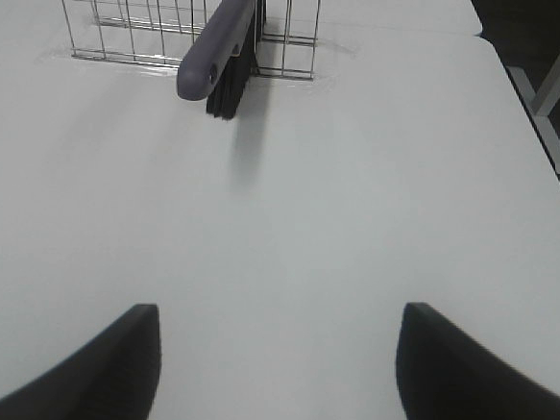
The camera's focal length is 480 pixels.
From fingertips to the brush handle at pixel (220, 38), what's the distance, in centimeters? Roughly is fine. About 35 centimeters
